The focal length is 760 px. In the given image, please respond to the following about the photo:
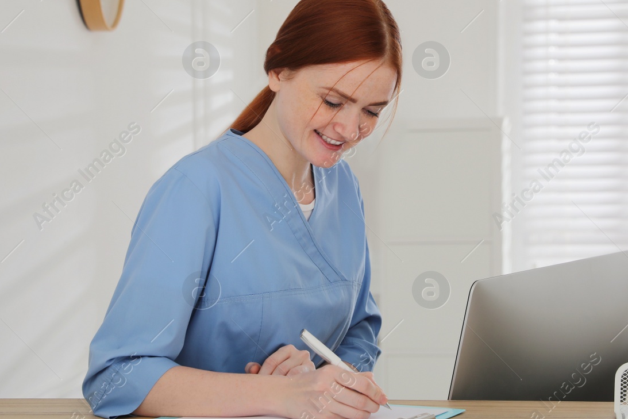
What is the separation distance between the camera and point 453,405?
3.67 ft

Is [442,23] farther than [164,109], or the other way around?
[442,23]

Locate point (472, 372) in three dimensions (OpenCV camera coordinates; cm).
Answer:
(24, 25, 117)

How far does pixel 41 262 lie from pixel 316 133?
3.02ft

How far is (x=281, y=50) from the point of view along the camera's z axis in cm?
137

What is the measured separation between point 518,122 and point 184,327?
290 cm

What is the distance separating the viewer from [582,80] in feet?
12.2

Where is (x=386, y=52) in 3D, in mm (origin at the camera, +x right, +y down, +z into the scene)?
(127, -273, 1312)

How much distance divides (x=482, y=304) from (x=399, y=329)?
2074 mm

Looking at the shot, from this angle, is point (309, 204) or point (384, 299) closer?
point (309, 204)

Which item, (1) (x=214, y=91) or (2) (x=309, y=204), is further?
(1) (x=214, y=91)

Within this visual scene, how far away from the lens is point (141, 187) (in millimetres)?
2550

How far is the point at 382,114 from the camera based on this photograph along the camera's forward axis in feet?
11.6

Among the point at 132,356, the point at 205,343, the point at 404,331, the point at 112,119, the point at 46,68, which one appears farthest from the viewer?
the point at 404,331

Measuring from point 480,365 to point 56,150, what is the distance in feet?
4.18

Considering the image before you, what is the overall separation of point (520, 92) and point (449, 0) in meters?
0.57

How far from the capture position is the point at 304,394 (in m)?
1.02

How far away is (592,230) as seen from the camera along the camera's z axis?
3719 millimetres

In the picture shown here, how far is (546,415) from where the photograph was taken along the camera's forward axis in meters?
1.04

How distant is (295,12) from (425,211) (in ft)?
6.31

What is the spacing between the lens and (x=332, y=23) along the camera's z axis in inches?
50.9

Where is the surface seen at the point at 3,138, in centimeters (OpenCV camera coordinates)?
(-70, -16, 171)

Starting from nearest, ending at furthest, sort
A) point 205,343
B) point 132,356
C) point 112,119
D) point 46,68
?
point 132,356 < point 205,343 < point 46,68 < point 112,119
